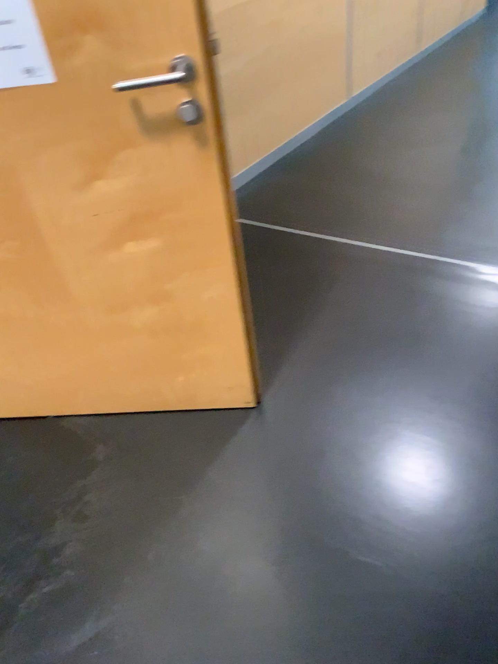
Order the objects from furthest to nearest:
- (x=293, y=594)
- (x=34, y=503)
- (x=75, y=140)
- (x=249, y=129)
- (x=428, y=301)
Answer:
1. (x=249, y=129)
2. (x=428, y=301)
3. (x=34, y=503)
4. (x=293, y=594)
5. (x=75, y=140)

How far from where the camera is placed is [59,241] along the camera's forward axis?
1.40 metres

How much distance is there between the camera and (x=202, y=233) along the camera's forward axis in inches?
54.2

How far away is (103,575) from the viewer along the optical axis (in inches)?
55.2

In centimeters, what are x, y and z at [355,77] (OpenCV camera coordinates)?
(82, -188, 418)

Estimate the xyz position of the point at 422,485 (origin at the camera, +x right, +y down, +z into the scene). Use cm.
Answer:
(48, 44, 150)

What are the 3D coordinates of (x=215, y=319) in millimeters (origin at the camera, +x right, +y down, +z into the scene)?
(-92, -17, 1547)

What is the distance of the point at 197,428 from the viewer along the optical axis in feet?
5.75

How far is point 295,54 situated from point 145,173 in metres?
2.43

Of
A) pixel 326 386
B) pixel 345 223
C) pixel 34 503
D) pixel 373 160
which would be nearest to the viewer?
pixel 34 503

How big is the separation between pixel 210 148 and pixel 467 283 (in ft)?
4.46

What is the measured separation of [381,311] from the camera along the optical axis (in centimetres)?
208

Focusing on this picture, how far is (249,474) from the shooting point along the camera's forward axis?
1.59m

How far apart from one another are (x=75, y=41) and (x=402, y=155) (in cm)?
256

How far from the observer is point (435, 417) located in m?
1.67

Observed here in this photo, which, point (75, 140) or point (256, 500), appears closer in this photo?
point (75, 140)

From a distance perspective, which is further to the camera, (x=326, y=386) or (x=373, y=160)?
(x=373, y=160)

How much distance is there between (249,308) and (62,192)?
988mm

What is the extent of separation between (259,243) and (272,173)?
2.62ft

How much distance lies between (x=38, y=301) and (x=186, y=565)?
2.68 ft

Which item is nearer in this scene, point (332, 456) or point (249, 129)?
point (332, 456)

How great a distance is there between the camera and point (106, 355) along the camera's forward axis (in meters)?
1.66

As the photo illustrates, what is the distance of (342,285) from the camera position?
223 cm
